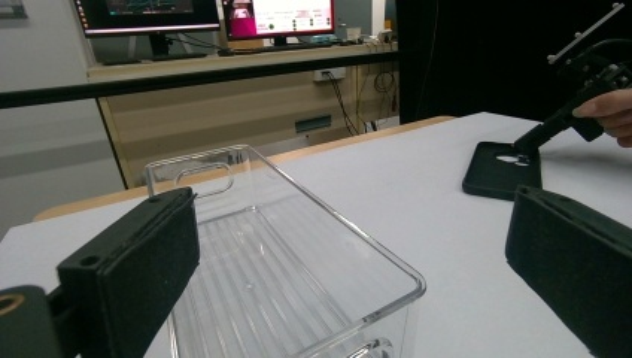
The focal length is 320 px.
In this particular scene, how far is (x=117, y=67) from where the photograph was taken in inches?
47.82

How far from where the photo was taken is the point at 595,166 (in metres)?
0.405

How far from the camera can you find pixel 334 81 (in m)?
1.692

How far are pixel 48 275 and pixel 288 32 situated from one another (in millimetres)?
1781

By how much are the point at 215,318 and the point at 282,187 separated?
0.108 metres

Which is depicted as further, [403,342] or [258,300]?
[258,300]

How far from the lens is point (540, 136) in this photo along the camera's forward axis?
0.426 m

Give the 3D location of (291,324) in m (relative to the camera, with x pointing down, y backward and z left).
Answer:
(0.096, -0.211, 0.017)

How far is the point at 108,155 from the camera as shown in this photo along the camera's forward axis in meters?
1.263

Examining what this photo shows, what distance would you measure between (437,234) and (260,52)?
4.941ft

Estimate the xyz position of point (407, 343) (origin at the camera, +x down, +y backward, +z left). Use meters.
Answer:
(0.072, -0.140, -0.039)

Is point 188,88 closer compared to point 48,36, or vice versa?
point 48,36

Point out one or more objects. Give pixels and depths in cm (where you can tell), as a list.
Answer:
- case (501, 173): 40.2 cm
- clear plastic tray (336, 217)

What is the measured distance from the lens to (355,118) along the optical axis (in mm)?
1839

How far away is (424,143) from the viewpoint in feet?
1.737

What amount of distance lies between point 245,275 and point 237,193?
0.380 feet

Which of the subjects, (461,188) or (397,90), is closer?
(461,188)

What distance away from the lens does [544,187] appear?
14.47 inches
